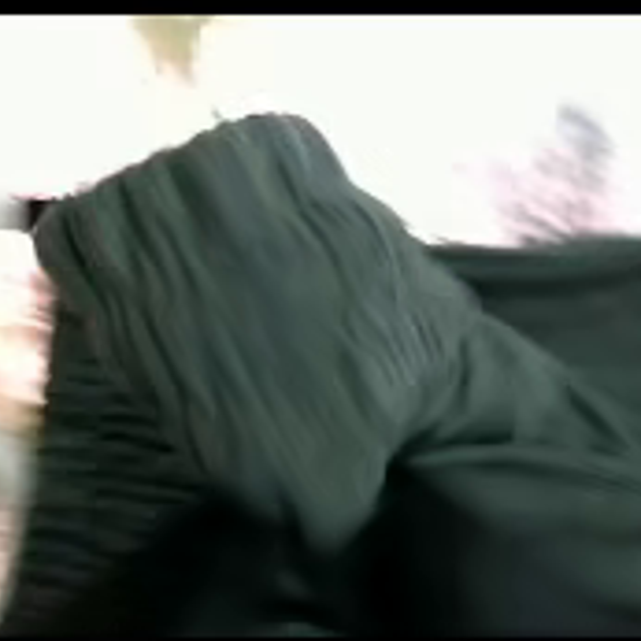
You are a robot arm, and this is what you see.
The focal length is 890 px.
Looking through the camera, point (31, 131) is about 248 millimetres away.
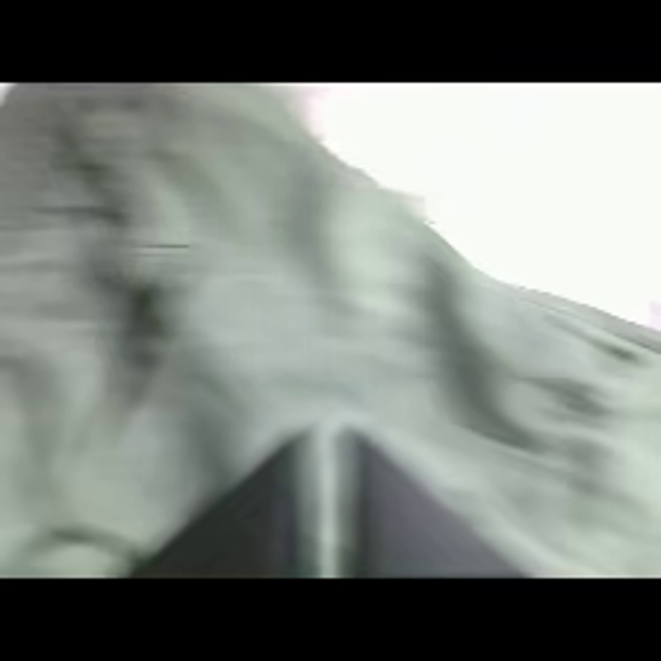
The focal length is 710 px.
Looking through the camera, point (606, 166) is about 411 millimetres away.
